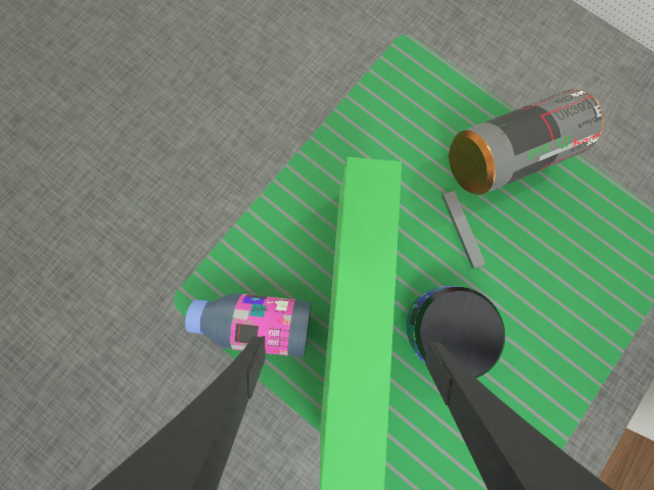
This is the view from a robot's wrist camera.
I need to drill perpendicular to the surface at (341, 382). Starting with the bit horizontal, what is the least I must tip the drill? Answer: 90 deg.
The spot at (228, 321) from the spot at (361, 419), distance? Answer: 5.2 inches.
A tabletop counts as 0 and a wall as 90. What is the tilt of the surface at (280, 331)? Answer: 2 deg.
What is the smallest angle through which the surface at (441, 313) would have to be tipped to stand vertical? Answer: 90 deg.
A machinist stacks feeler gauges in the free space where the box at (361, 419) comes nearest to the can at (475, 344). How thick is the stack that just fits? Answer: 1.4 inches.
